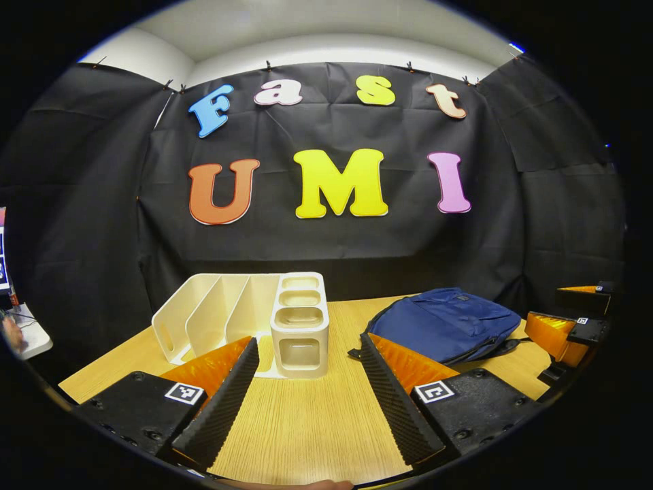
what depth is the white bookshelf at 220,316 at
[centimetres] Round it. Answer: Maybe 46 centimetres.
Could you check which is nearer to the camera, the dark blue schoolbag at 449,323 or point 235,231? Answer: Should be the dark blue schoolbag at 449,323.
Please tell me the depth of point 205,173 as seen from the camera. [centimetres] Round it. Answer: Its depth is about 73 centimetres.
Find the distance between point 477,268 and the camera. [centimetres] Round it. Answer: 79 centimetres, roughly.
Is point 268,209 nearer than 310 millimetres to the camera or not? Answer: no
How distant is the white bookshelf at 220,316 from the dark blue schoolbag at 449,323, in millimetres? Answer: The distance is about 559 millimetres.
